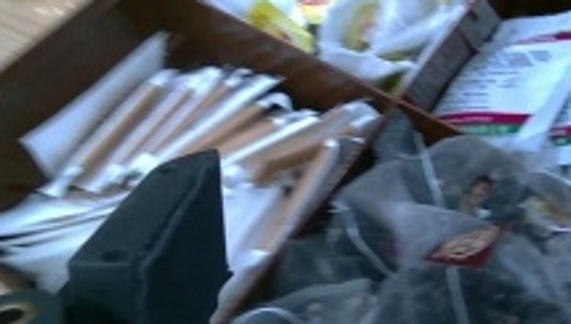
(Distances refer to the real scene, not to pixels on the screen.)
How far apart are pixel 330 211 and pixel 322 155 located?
0.020m

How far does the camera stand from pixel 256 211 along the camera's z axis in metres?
0.193

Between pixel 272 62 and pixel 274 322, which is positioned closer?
pixel 274 322

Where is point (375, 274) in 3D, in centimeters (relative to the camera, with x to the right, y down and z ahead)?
(3.0, 3.7, 18.7)

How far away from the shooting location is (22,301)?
69 mm

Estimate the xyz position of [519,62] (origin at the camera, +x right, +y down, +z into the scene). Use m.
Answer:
(0.098, -0.042, 0.231)

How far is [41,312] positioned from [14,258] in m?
0.142

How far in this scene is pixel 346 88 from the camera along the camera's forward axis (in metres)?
0.221

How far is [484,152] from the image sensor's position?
19.1 centimetres

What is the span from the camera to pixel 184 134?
0.767 feet

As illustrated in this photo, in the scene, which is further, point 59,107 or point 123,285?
point 59,107

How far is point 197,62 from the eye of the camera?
260 millimetres

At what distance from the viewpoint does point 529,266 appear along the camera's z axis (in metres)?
0.169

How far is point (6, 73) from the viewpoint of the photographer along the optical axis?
0.737 ft

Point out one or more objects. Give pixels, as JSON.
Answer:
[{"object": "dark mesh tea bags", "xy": [458, 314]}]

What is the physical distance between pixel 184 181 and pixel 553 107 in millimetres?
160

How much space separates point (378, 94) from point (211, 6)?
0.084 metres

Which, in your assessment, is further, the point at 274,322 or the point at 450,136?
the point at 450,136
